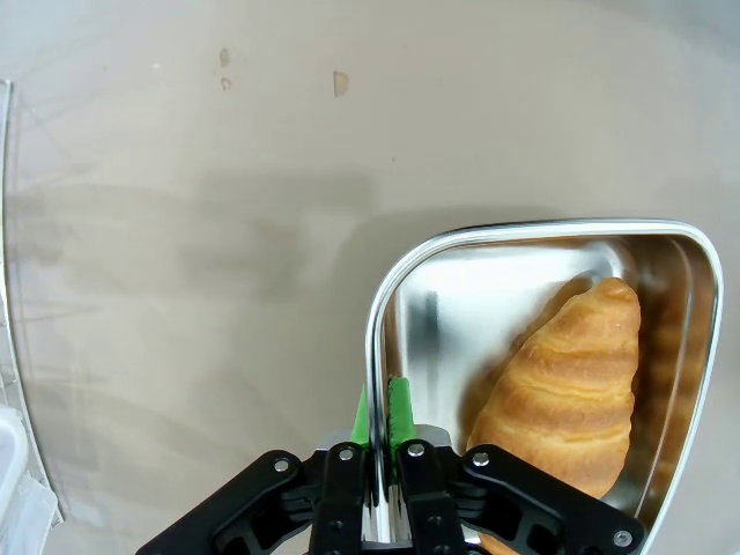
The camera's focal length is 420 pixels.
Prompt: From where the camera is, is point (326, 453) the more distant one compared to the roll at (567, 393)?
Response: No.

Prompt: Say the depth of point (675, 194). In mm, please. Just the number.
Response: 182

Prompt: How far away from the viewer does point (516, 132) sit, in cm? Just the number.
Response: 17.7

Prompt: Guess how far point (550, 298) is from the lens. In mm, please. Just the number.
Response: 165

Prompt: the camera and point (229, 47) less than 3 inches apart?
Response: No.

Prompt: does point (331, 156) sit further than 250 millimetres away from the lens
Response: No.

